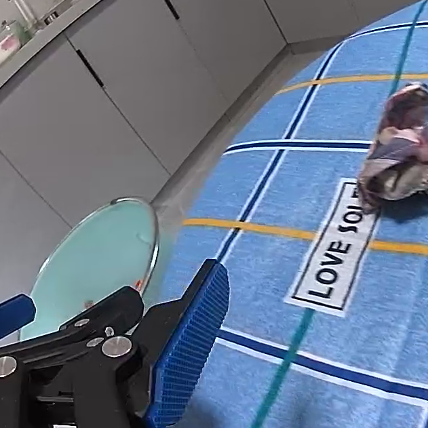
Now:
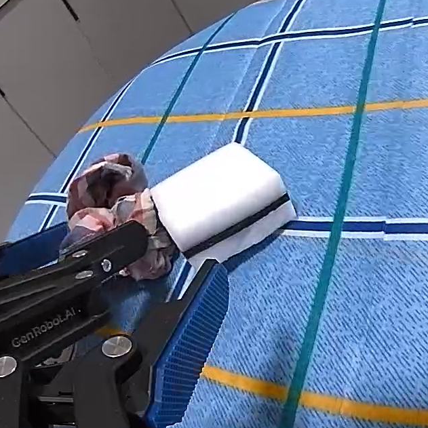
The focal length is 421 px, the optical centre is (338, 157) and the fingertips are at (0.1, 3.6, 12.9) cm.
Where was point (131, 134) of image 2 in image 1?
[363, 89]
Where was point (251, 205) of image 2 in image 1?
out of view
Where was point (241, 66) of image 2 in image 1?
out of view
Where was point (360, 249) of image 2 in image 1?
out of view
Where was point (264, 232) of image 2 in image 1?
out of view
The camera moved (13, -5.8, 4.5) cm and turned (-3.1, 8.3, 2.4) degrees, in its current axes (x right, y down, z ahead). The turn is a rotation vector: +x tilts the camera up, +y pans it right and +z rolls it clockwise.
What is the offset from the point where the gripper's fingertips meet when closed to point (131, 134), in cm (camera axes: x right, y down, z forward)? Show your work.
Match in image 1: (363, 89)
Lens distortion: too large to triangulate
Depth by eye ≈ 30.4 cm
Right of the camera ≈ -16.3 cm
Down from the camera ≈ -1.8 cm
From the fingertips = (right, down, depth) − fingertips = (-16.3, -1.8, 30.4) − (0.1, 3.6, 12.9) = (-16.4, -5.4, 17.5) cm
Between the fingers? no
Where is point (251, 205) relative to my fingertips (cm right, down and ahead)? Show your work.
Match in image 1: out of view, so can't triangulate
Depth by eye ≈ 18.4 cm
Right of the camera = (x − centre x) × depth / focal length = (251 − 338) × 18.4 / 421 = -3.8 cm
Down from the camera = (y − centre y) × depth / focal length = (205 − 157) × 18.4 / 421 = 2.1 cm
From the fingertips = (right, down, depth) − fingertips = (-3.8, 2.1, 18.4) − (0.1, 3.6, 12.9) = (-3.9, -1.5, 5.5) cm
Between the fingers? no
